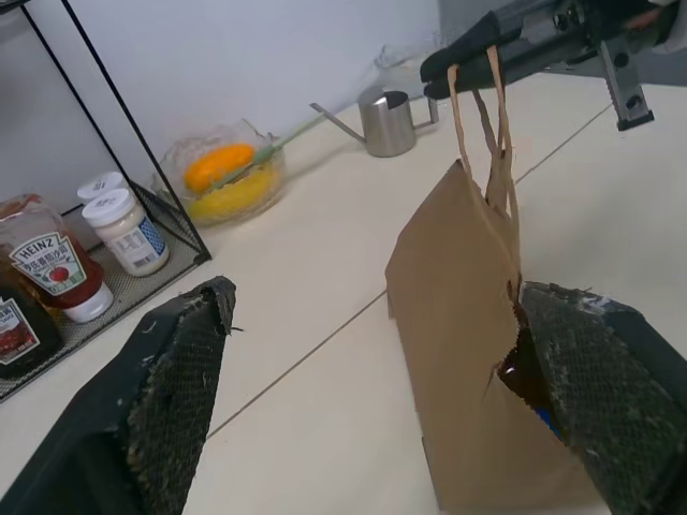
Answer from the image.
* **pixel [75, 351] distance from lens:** 45.1 centimetres
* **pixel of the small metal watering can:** [384, 121]
